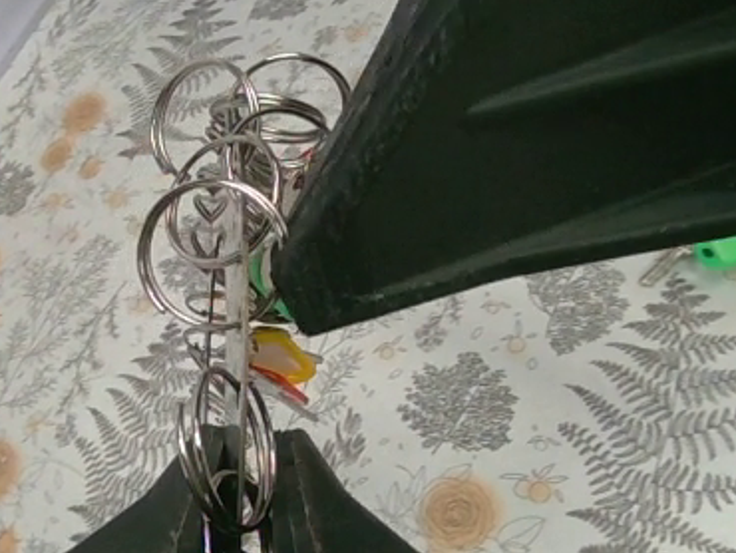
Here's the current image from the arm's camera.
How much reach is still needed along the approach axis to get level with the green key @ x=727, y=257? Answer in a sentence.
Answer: In the gripper's forward direction, the gap from the tips to the green key @ x=727, y=257 measures 200 millimeters.
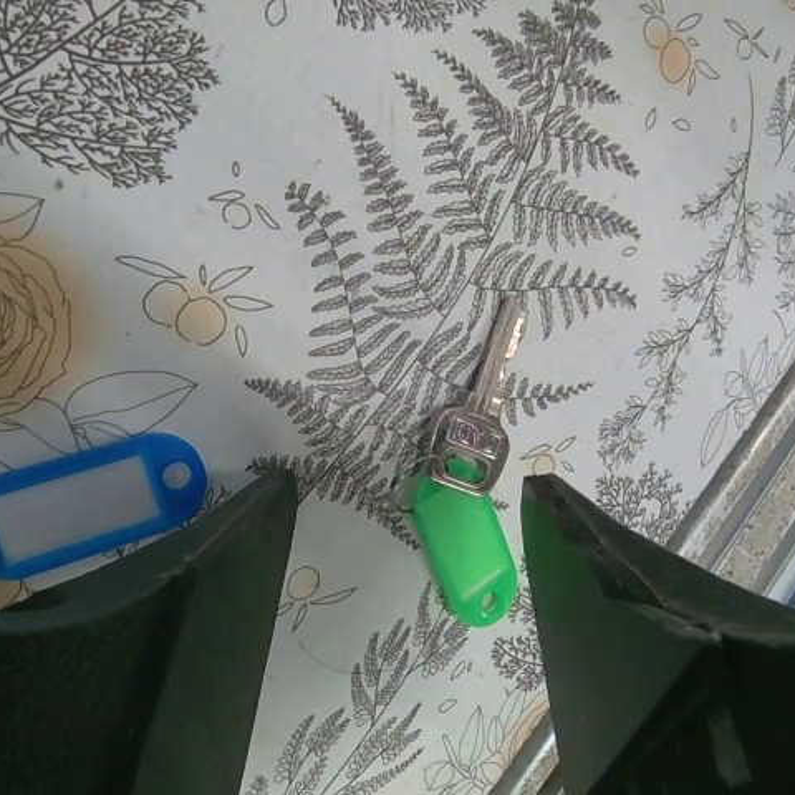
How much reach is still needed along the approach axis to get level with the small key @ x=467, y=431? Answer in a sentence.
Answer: In the gripper's forward direction, the gap from the tips to the small key @ x=467, y=431 measures 20 millimeters.
